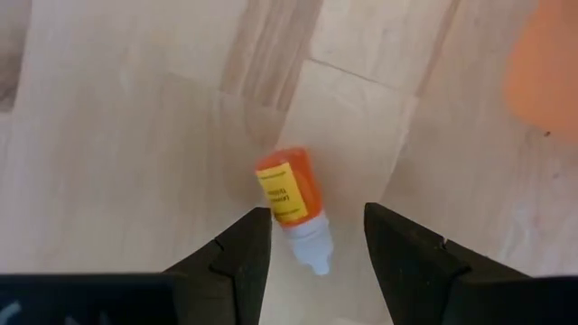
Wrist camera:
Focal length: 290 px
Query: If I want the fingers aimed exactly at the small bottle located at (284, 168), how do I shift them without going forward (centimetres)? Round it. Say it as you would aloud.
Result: Left by one centimetre, up by two centimetres.
